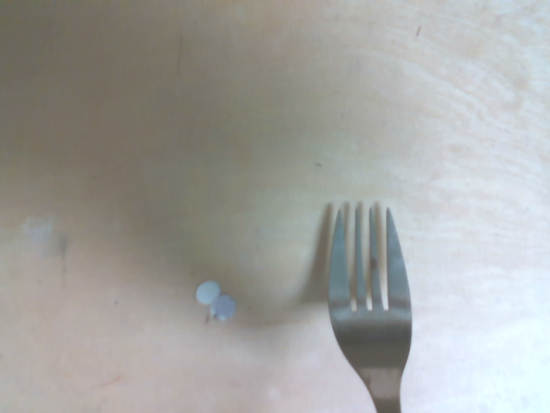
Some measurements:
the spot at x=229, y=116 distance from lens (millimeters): 201
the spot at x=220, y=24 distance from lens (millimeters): 199
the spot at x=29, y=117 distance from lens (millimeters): 200
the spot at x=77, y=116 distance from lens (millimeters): 200
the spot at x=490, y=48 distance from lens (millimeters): 201
